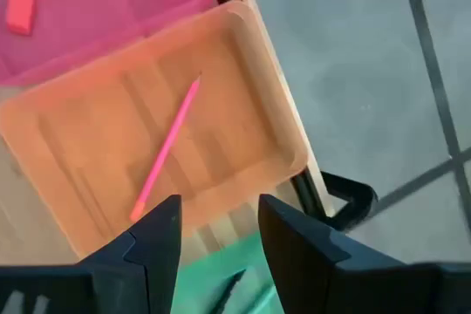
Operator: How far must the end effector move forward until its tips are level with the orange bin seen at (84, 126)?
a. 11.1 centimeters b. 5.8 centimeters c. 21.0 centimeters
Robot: c
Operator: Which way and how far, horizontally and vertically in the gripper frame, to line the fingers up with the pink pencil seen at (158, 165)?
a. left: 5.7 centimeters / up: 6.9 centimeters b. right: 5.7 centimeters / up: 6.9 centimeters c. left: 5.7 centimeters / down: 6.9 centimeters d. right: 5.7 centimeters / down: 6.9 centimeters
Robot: c
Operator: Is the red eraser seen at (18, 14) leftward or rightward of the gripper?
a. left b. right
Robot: a
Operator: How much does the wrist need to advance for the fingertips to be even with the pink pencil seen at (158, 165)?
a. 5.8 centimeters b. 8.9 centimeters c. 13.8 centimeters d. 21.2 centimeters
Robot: d
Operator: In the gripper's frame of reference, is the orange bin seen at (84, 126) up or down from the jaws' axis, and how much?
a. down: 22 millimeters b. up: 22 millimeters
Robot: a
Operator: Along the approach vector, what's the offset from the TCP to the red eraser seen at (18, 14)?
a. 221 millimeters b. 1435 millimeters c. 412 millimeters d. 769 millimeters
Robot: a
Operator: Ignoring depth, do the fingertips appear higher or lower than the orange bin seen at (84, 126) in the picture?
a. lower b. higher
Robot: a
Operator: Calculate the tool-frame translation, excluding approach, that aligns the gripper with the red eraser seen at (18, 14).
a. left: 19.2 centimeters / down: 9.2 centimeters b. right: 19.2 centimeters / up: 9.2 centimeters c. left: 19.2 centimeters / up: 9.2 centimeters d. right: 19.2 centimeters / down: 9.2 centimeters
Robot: c
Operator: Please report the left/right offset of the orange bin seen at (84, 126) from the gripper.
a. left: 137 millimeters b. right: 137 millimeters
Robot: a
